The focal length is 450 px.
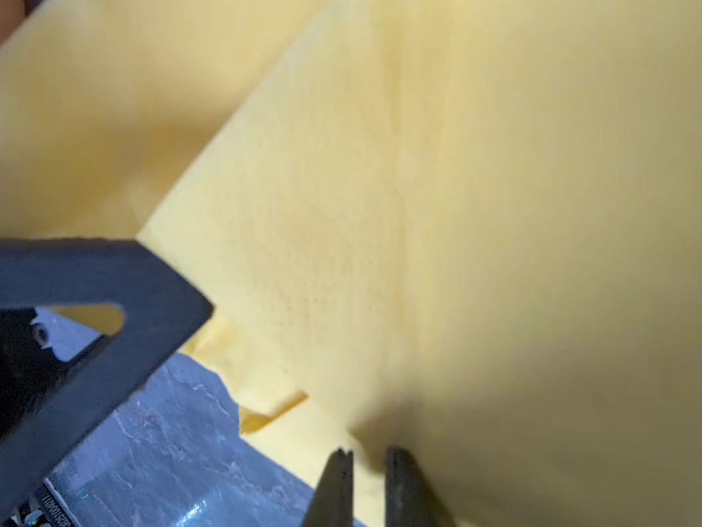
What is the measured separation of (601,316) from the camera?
0.210 ft

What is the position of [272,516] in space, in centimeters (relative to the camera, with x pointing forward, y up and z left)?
(15.2, -7.4, 2.4)

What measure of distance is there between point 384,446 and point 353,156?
0.185ft

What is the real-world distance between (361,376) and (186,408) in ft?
0.341

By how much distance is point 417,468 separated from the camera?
9.0cm

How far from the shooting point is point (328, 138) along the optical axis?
0.078 m

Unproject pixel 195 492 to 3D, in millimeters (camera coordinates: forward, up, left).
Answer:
(189, -84, 61)

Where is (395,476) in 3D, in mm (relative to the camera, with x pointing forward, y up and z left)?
(86, -36, -8)

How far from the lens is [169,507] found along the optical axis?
0.214 meters

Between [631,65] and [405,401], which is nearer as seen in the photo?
[631,65]

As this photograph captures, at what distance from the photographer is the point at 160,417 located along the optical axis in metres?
0.192

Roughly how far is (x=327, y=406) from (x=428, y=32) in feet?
0.252

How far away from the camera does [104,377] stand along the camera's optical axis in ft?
0.283

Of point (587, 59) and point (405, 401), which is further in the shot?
point (405, 401)

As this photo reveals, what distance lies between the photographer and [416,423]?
0.293 feet

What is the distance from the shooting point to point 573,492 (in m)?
0.075

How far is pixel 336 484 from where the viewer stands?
8.5 cm

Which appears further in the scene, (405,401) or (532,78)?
(405,401)

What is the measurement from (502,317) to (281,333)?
0.170 feet

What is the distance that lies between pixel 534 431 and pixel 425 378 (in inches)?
0.79

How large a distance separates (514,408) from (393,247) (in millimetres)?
32
